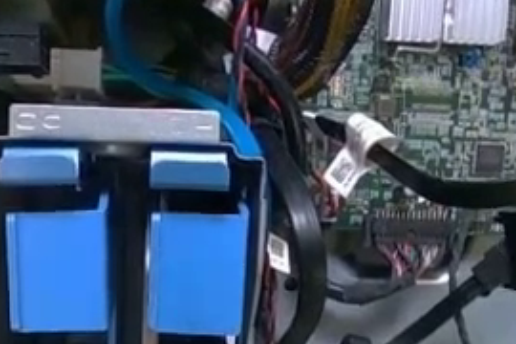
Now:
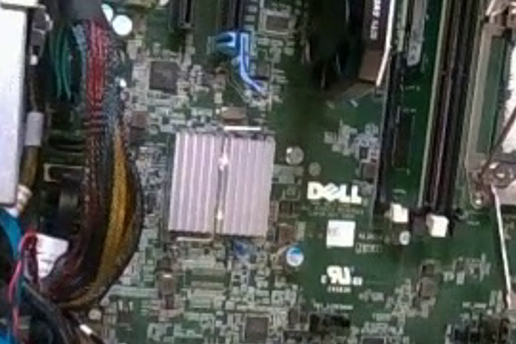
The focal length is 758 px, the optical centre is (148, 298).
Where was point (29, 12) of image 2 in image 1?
out of view
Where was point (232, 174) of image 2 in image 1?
out of view
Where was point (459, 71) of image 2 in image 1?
out of view
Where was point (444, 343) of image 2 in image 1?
out of view
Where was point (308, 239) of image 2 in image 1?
out of view
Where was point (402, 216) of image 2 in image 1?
out of view
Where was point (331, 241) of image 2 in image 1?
out of view
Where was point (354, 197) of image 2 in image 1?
out of view
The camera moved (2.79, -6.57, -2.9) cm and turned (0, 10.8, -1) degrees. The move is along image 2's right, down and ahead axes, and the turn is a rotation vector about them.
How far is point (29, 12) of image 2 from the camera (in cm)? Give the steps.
Match in image 1: out of view, so can't triangulate
Estimated depth ≈ 16.7 cm
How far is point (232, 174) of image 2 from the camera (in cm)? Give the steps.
Match in image 1: out of view, so can't triangulate
Estimated depth ≈ 31.8 cm
